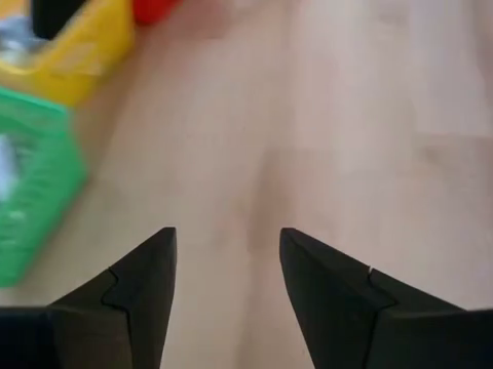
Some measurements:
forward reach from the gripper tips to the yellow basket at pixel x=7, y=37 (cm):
20
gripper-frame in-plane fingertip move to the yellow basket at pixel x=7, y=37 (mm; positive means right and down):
(-171, -80)
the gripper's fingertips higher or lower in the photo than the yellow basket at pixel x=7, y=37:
lower
